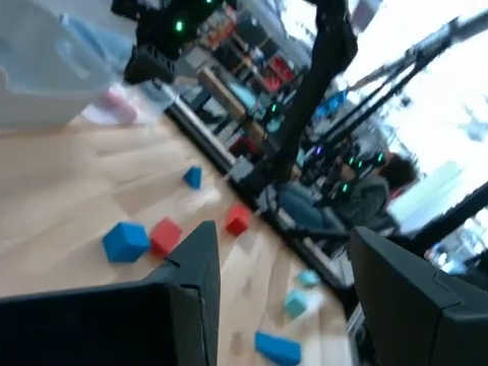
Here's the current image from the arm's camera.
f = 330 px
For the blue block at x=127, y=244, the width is 4 cm.
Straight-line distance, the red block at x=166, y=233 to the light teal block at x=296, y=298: 26 cm.
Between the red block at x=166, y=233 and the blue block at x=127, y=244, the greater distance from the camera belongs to the red block.
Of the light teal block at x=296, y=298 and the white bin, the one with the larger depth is the light teal block.
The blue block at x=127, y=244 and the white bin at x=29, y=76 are 27 cm apart.
